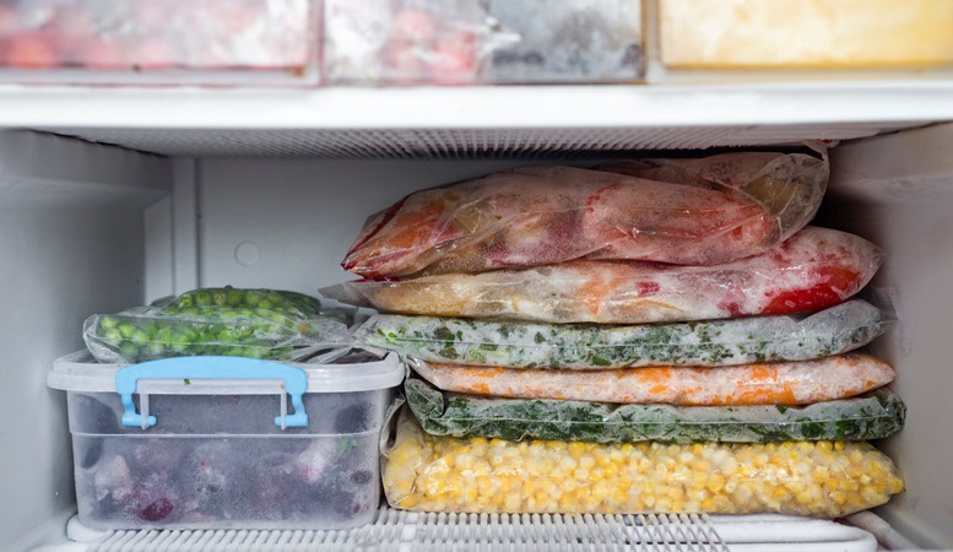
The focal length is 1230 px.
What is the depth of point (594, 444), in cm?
60.3
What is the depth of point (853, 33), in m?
0.487
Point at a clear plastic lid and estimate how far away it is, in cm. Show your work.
Position in the image: (319, 378)
Edges: (47, 378), (402, 378)
Apparent span = 402 - 47 = 355 px
Physical span: about 16.6 cm
Depth = focal length * physical span / apparent span = 1230 * 16.6 / 355 = 57.5 cm
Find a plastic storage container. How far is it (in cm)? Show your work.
Position in the image: (226, 442)
Edges: (74, 442), (378, 442)
Apparent span = 378 - 74 = 304 px
Physical span: about 14.3 cm
Depth = focal length * physical span / apparent span = 1230 * 14.3 / 304 = 57.9 cm
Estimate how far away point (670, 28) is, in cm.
48.7
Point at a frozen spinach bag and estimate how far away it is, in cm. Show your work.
Position in the image: (624, 340)
Edges: (359, 340), (882, 329)
Apparent span = sqrt((882 - 359)^2 + (340 - 329)^2) = 523 px
Physical span: about 25.5 cm
Depth = focal length * physical span / apparent span = 1230 * 25.5 / 523 = 60.0 cm
